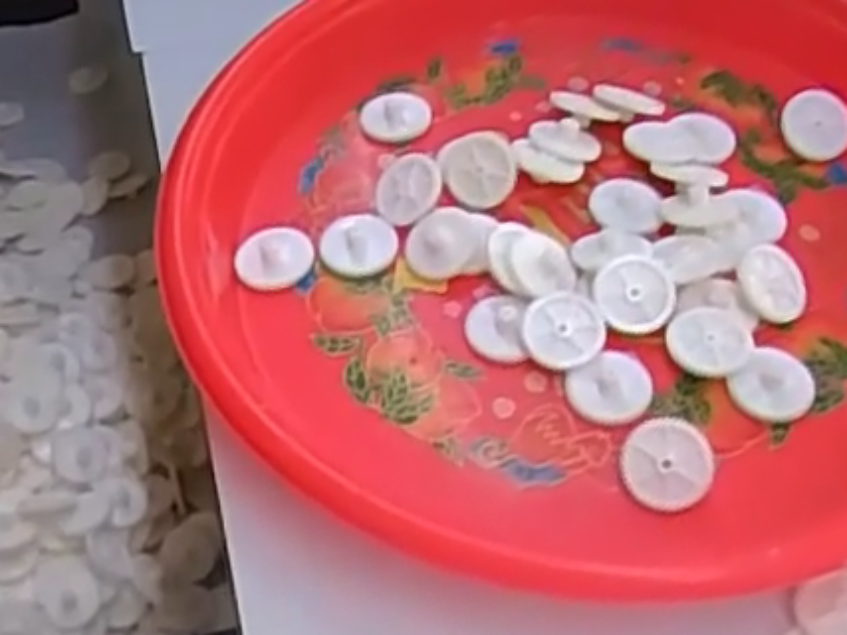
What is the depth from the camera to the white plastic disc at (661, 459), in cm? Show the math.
Edges: (618, 465), (716, 465)
Actual size across the view: about 2.4 cm
Apparent size = 716 - 618 = 98 px
Focal length: about 1220 px
Depth = focal length * actual size / apparent size = 1220 * 2.4 / 98 = 29.9 cm
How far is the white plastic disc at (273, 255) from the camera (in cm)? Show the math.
Edges: (233, 259), (315, 259)
Actual size across the view: about 2.3 cm
Apparent size = 315 - 233 = 82 px
Depth = focal length * actual size / apparent size = 1220 * 2.3 / 82 = 34.2 cm
